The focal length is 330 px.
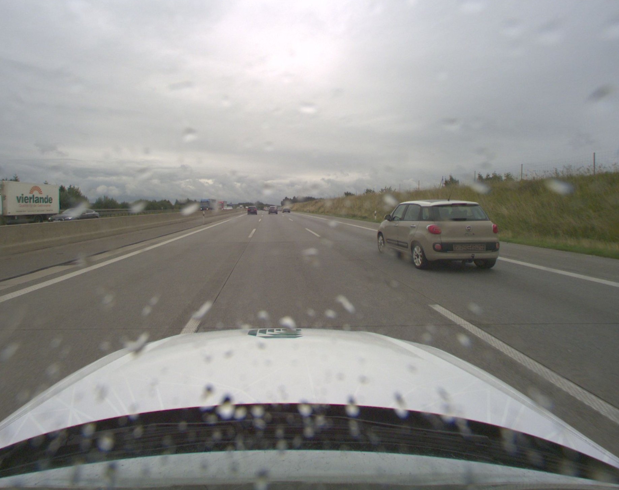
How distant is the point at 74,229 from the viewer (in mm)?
12579

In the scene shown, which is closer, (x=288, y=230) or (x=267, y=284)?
(x=267, y=284)

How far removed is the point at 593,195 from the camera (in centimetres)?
1784

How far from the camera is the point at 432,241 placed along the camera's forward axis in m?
7.58

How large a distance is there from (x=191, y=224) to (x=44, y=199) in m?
12.2

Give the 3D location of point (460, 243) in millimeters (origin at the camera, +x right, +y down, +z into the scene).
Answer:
(2762, -66, 6554)

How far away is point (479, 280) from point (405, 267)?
165 centimetres

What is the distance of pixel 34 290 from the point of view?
5.79 m

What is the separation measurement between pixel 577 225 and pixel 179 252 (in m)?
17.0

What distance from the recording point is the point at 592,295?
6.13 metres

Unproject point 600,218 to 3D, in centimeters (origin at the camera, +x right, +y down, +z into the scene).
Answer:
(1252, -128, 1595)

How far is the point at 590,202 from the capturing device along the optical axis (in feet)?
57.1

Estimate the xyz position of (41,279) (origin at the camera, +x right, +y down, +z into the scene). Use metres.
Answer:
(-5.82, 0.77, 6.55)

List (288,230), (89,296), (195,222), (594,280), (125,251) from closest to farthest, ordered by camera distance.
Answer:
(89,296), (594,280), (125,251), (288,230), (195,222)

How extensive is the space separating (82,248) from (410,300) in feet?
37.9

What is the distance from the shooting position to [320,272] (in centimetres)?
771

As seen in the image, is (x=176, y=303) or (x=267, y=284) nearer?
(x=176, y=303)

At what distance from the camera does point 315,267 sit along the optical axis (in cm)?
829

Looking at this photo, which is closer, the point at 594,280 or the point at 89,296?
the point at 89,296

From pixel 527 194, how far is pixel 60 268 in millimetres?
24396

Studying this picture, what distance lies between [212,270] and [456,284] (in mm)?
5208

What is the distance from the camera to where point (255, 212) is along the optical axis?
6029cm

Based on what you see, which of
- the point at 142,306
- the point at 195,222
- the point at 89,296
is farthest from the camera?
the point at 195,222
